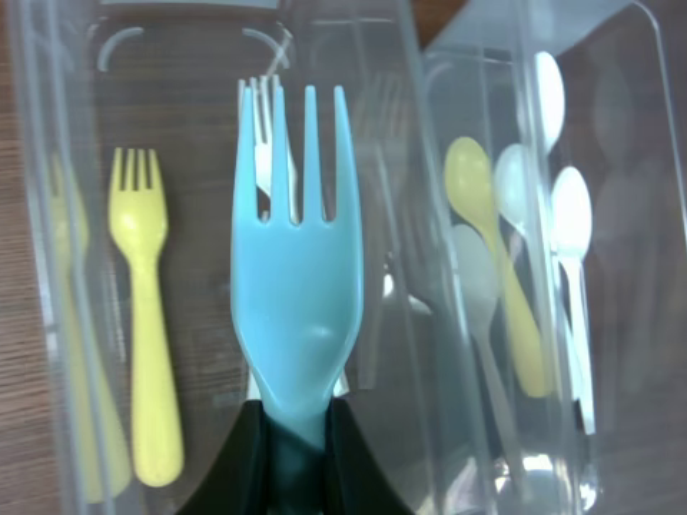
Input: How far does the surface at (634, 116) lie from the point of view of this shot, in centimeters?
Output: The depth is 35.9 cm.
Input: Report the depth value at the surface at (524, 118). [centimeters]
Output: About 30.3 cm.
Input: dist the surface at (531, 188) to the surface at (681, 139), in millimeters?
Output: Looks like 166 mm.
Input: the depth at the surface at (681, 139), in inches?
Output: Roughly 14.7 in from the viewpoint.
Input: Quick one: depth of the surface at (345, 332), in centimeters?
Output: The camera is 8.8 cm from the surface at (345, 332).
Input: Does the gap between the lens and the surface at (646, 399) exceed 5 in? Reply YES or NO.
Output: YES
